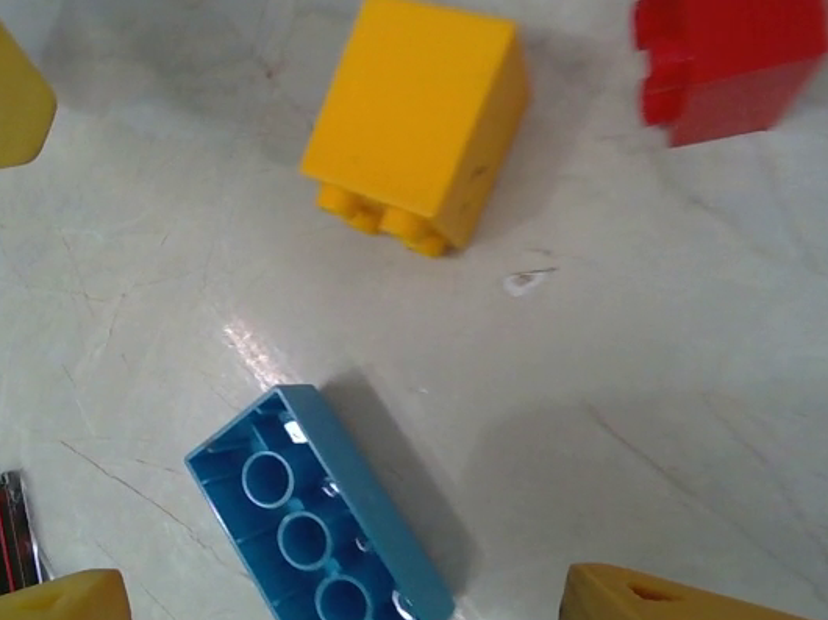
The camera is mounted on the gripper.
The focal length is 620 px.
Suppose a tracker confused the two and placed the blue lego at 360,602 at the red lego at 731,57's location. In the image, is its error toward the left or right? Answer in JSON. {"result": "right"}
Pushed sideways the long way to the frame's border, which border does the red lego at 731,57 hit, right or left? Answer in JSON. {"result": "left"}
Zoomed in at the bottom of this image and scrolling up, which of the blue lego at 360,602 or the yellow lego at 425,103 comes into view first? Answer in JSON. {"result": "the blue lego"}
